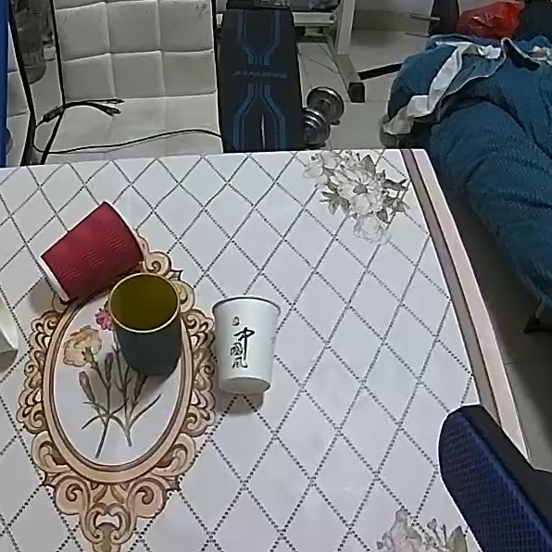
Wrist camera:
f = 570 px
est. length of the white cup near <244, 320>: 9.9 cm.
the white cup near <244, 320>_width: 6.1 cm.
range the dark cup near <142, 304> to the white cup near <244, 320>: 10.6 cm.
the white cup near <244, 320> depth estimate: 58.0 cm.
